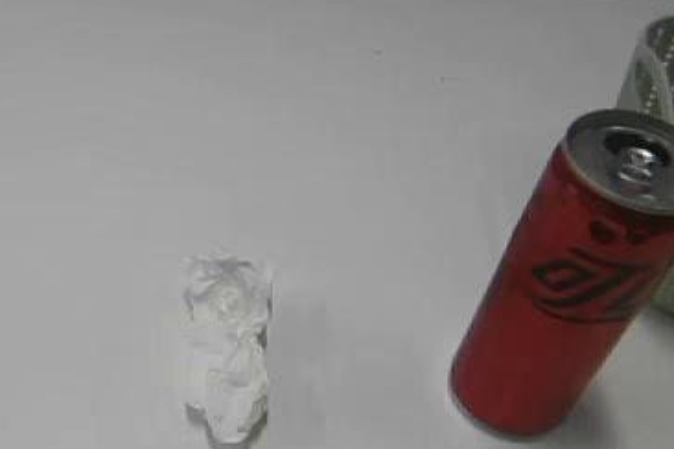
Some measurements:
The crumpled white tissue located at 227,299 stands 22 millimeters high.
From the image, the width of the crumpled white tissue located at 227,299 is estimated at 33 millimeters.
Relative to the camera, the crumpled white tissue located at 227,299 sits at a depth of 426 millimeters.
